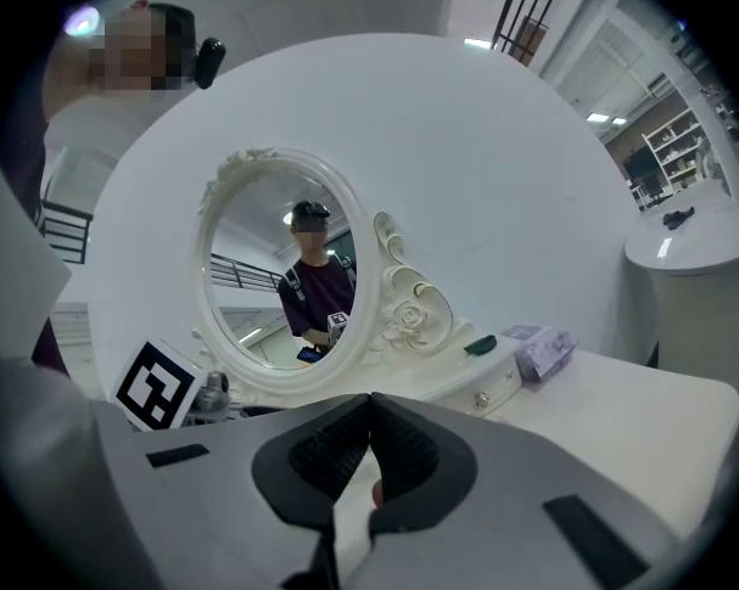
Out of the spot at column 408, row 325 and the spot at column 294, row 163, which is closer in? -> The spot at column 408, row 325.
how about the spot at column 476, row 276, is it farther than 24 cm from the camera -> Yep.
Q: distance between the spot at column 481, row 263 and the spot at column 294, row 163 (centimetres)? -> ~54 cm.
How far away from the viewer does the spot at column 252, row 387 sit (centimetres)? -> ~39 cm.
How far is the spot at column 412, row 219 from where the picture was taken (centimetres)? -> ~39 cm.
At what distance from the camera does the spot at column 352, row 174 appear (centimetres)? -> ~41 cm.
